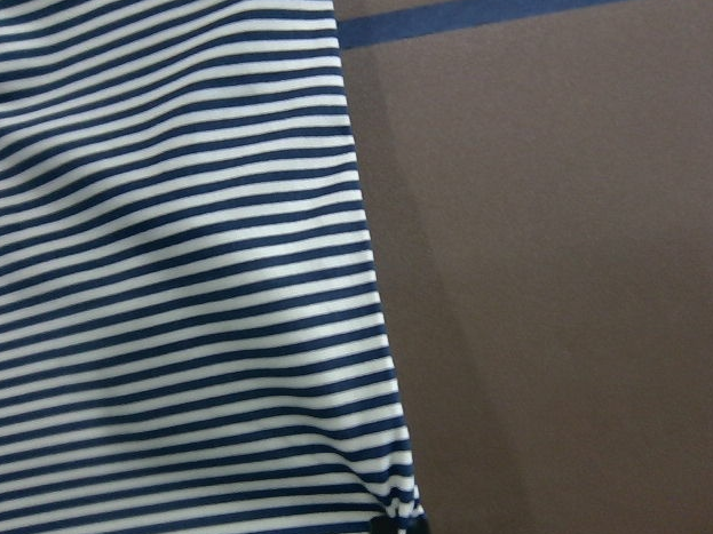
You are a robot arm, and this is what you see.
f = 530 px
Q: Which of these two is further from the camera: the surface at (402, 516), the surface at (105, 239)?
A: the surface at (105, 239)
